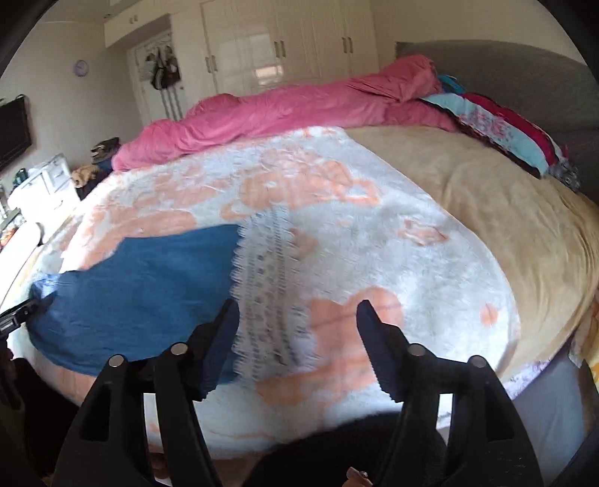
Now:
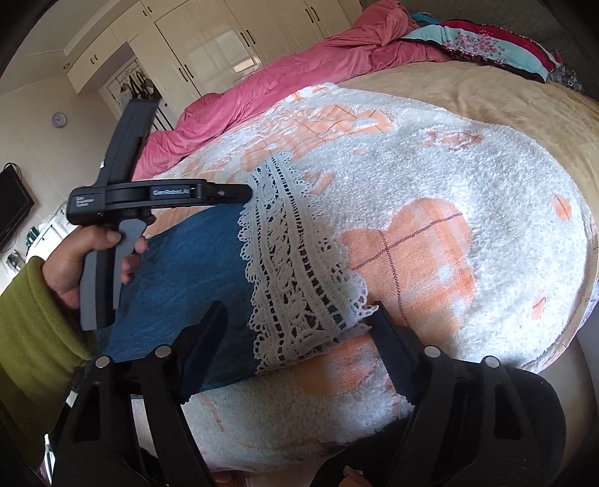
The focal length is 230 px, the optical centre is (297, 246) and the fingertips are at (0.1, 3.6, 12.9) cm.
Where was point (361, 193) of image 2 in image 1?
[332, 268]
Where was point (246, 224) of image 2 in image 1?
[239, 266]
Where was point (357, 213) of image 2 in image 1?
[325, 285]
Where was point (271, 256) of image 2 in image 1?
[255, 304]
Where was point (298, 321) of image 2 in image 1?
[268, 356]
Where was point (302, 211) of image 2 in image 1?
[287, 276]
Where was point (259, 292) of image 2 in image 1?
[242, 324]
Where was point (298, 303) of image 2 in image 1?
[269, 344]
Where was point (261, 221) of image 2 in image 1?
[253, 270]
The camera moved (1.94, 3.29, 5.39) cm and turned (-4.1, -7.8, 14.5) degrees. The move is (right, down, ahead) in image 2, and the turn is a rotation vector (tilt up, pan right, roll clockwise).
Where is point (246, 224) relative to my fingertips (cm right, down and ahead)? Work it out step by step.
In image 1: (239, 266)
Lens distortion: small
Without the rotation = (239, 266) rotated by (4.1, 7.8, -14.5) degrees = (276, 259)
Shift in y = 259 - 224 = 35 px
Pixels from centre = 259 - 246 = 13 px
Depth = (focal length * move down - pixels from centre * move ahead) / shift = (230 * 3.29 - 13 * 5.39) / 35 = (756.7 - 70.07) / 35 = 686.63 / 35 = 19.6 cm
Right of the camera ≈ -4.5 cm
Down from the camera ≈ -1.9 cm
Offset = (right, down, depth) - fingertips = (-4.5, -1.9, 19.6) - (0.1, 3.6, 12.9) = (-4.6, -5.5, 6.7) cm
Would the fingertips close on that exact spot? no
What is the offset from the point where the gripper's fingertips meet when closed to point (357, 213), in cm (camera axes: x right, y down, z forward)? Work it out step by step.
In image 1: (325, 285)
Lens distortion: small
Without the rotation = (325, 285) rotated by (4.1, 7.8, -14.5) degrees = (364, 257)
Shift in y = 257 - 213 = 44 px
Pixels from centre = 257 - 246 = 11 px
Depth = (focal length * move down - pixels from centre * move ahead) / shift = (230 * 3.29 - 11 * 5.39) / 44 = (756.7 - 59.29) / 44 = 697.41 / 44 = 15.9 cm
Right of the camera ≈ 4.3 cm
Down from the camera ≈ -2.4 cm
Offset = (right, down, depth) - fingertips = (4.3, -2.4, 15.9) - (0.1, 3.6, 12.9) = (4.2, -6.0, 3.0) cm
Would the fingertips close on that exact spot? no
